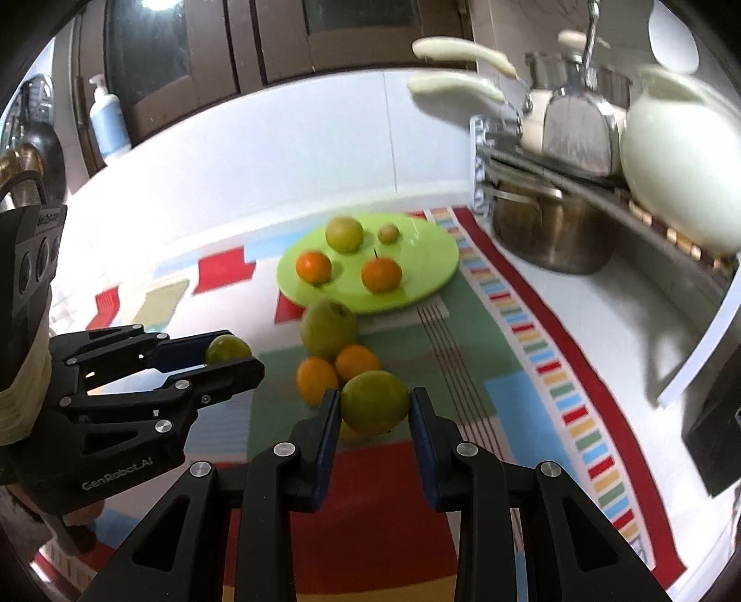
Quick one: is the yellowish fruit at column 374, row 400 farther from the lens than the green plate at column 425, row 251, or closer?
(A) farther
(B) closer
B

Would the robot find the yellowish fruit at column 374, row 400 too wide for its fingers, which open to 4.9cm?
(A) Yes
(B) No
B

For reaching the green plate at column 425, row 251, does the yellowish fruit at column 374, row 400 go up or down in the picture?
(A) up
(B) down
A

